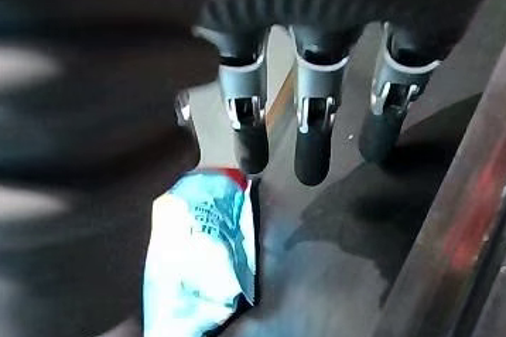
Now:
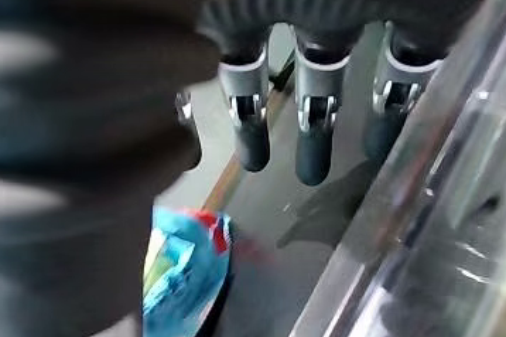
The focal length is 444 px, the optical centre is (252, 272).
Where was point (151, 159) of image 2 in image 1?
on the gripper
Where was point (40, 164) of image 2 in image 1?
on the gripper
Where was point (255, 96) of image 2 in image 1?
on the gripper
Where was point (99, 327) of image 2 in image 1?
on the gripper
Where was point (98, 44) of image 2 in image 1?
on the gripper
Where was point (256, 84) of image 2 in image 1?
on the gripper
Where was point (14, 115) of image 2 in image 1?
on the gripper
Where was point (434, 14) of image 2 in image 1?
on the gripper
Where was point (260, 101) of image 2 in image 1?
on the gripper
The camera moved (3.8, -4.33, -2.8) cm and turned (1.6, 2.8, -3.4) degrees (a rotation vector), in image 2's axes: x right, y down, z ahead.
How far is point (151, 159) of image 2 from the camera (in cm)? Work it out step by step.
In image 1: it moves with the camera, so can't triangulate
Depth ≈ 5.8 cm
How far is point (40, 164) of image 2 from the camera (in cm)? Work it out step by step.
In image 1: it moves with the camera, so can't triangulate
Depth ≈ 5.0 cm
